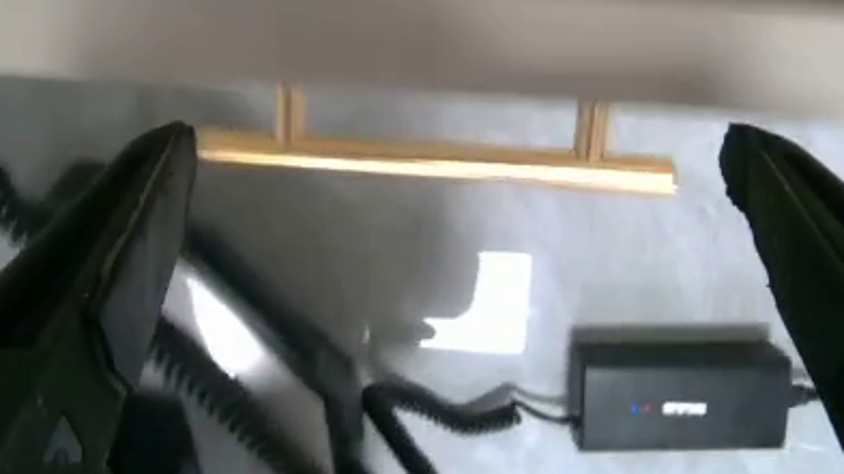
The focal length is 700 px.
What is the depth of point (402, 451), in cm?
62.2
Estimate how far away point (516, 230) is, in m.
0.70
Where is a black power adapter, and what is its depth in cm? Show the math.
Pixel: (684, 387)
Edges: (570, 395), (791, 395)
Apparent size = 791 - 570 = 221 px
Real size: about 22.6 cm
Distance = focal length * real size / apparent size = 700 * 22.6 / 221 = 71.6 cm
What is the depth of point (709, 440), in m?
0.72
